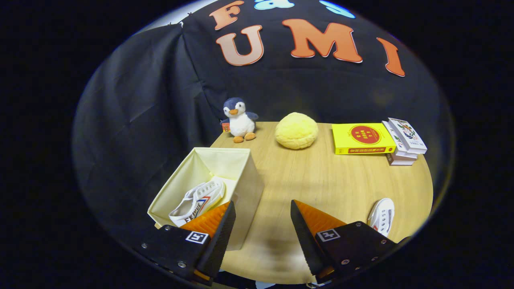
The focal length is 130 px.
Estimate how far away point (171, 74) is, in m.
0.616
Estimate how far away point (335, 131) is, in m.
0.468
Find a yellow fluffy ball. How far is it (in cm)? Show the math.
Position in the image: (296, 130)
Edges: (276, 126), (317, 136)
Apparent size = √((317 - 276)² + (136 - 126)²) = 42 px
Real size ≈ 15.5 cm
Depth = focal length × real size / apparent size = 130 × 15.5 / 42 = 48.0 cm
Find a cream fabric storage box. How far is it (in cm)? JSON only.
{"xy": [245, 180], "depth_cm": 26.4}
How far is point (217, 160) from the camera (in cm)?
35.7
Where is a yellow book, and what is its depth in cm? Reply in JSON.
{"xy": [363, 138], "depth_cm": 38.4}
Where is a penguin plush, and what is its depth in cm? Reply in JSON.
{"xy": [239, 119], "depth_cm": 55.9}
